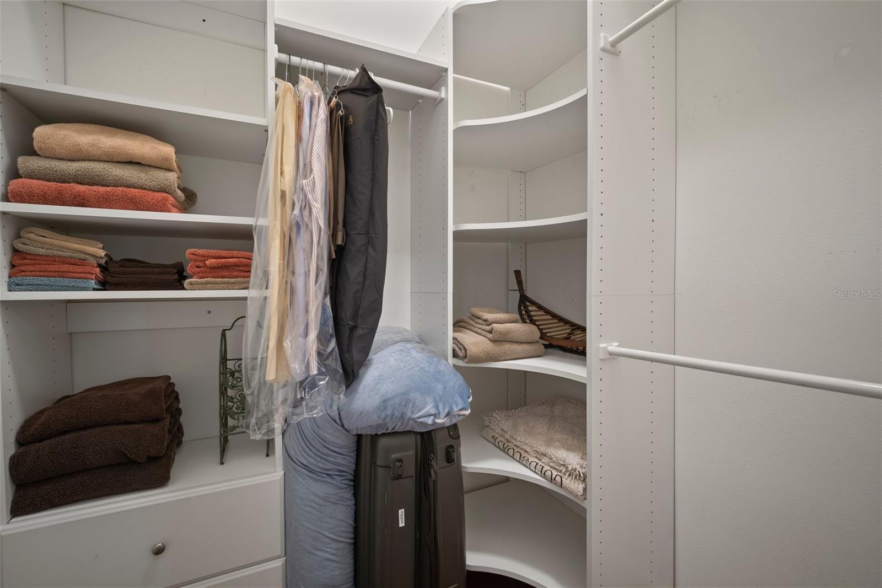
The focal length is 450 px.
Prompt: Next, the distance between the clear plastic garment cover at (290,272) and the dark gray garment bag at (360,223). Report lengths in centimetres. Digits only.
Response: 23.0

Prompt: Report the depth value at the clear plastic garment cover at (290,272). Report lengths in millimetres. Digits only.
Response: 1223

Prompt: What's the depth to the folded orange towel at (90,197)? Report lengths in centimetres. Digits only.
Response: 117.8

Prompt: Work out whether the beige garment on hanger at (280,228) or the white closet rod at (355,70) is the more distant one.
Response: white closet rod

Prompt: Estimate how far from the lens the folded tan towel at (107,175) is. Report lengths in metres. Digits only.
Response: 1.201

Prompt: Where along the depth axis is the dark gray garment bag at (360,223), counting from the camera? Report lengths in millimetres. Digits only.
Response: 1255

